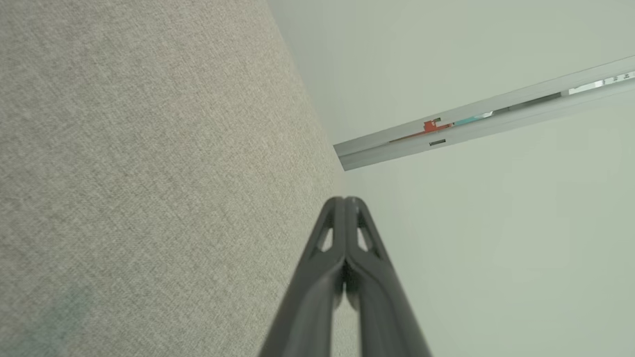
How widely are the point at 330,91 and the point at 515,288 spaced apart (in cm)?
73.5

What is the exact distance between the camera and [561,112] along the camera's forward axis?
0.65 m

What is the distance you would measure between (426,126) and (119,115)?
652 millimetres

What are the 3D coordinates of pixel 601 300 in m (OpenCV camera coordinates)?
(0.776, 0.332, 0.850)

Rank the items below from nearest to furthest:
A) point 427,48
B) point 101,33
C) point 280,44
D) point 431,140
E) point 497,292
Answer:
1. point 101,33
2. point 280,44
3. point 427,48
4. point 431,140
5. point 497,292

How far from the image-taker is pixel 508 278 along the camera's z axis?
34.64 inches

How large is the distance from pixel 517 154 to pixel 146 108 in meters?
0.74

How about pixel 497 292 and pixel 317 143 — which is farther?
pixel 497 292

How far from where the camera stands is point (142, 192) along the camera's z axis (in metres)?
0.17

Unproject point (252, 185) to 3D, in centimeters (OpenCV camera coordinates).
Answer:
(-4.8, 0.5, 25.5)

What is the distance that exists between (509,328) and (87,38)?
3.874 feet

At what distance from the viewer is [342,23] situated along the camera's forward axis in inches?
25.99

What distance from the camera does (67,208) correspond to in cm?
14.3

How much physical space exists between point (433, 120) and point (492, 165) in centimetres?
17.4

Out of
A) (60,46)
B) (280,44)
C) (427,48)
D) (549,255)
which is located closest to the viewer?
(60,46)

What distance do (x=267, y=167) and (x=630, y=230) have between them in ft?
3.00

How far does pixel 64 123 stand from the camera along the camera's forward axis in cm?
15.0

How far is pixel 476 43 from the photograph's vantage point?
2.046 ft

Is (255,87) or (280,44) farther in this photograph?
(280,44)

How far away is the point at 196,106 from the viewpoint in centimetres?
22.4

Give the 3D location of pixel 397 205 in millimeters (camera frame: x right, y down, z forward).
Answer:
(202, 66, 841)

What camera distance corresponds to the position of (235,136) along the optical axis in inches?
9.94
